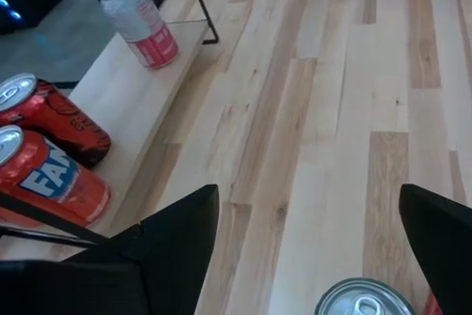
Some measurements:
Aligning the fingers with the silver can at (360, 296), as seen in the wrist camera, takes a vertical move of 0.093 m down.
The gripper's remaining advance to be level with the silver can at (360, 296) is 0.048 m.
The silver can at (360, 296) lies to the gripper's right.
The pink can at (128, 6) sits 0.427 m from the gripper's fingertips.
